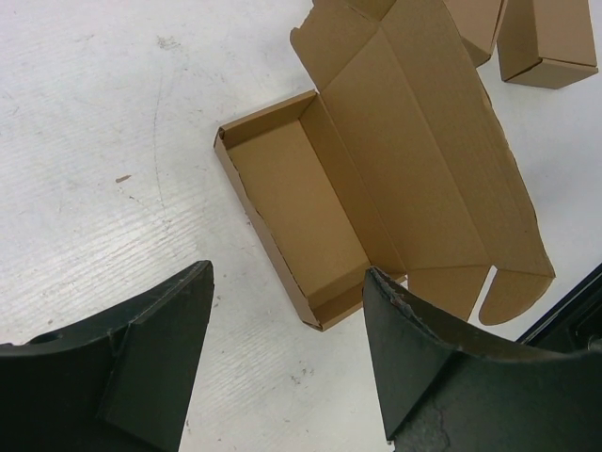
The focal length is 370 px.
With respect to the gripper tips, the lateral displacement of the plain brown cardboard paper box at [388, 169] is 0.070 m right.
Counting only the direction the gripper points, the plain brown cardboard paper box at [388, 169] is ahead of the jaw tips by 0.130 m.
